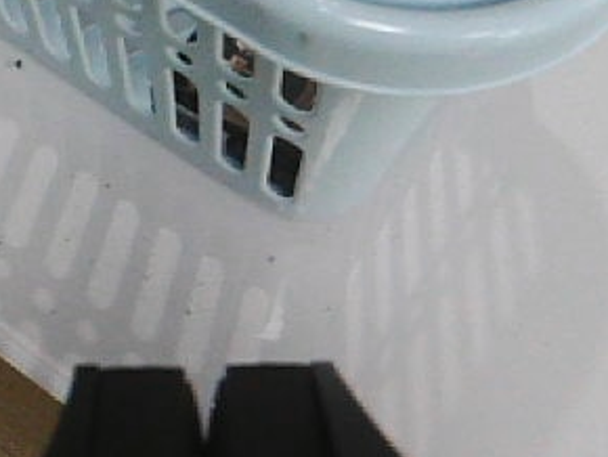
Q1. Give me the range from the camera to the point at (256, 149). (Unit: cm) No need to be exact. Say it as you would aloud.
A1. thirty-three centimetres

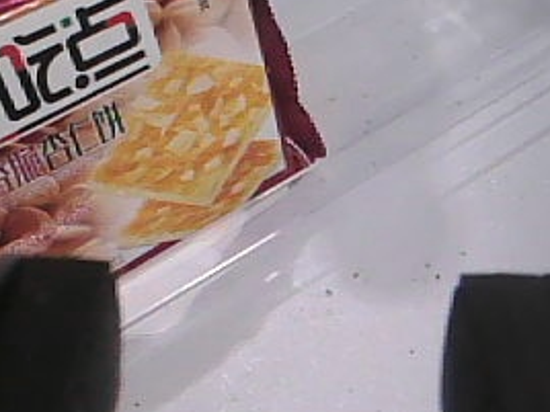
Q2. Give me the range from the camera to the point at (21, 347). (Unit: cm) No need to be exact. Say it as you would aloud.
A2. ten centimetres

